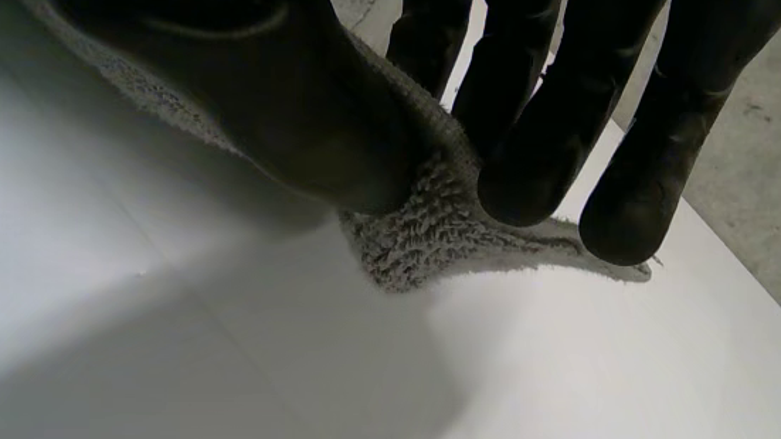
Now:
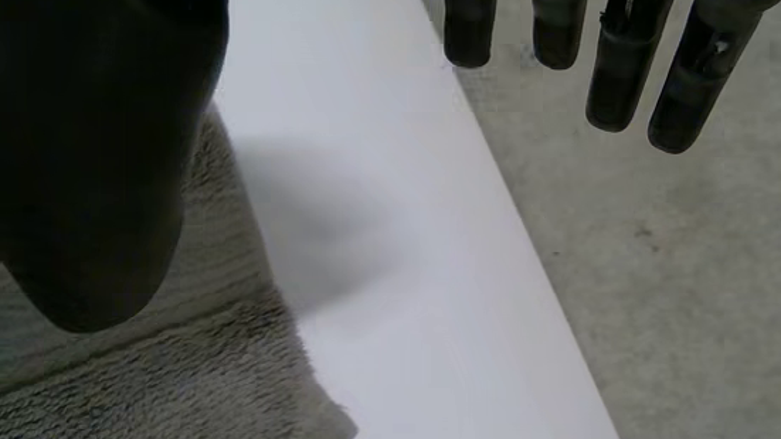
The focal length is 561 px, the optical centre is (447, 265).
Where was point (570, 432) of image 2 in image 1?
[733, 304]
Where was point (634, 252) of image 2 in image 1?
[748, 130]
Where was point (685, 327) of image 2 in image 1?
out of view
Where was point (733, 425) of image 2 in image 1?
out of view
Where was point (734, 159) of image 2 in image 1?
out of view
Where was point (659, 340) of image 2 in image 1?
out of view
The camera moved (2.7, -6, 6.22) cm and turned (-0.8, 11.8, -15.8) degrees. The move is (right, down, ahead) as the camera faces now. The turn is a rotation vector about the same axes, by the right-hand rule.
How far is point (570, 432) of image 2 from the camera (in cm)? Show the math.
Match in image 1: (733, 304)
Lens distortion: small
Corrected for the turn = (733, 304) rotated by (0.8, -11.8, 15.8) degrees = (582, 349)
Disparity in y = 349 - 432 = -83 px
Pixels from centre = 349 - 265 = 84 px
Depth = (focal length * move down - pixels from centre * move ahead) / disparity = (561 * (-6) - 84 * 6.22) / (-83) = (-3366 - 522.48) / (-83) = -3888.48 / (-83) = 46.8 cm
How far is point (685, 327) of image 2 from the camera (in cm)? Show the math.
Match in image 1: out of view, so can't triangulate
Depth ≈ 54.6 cm
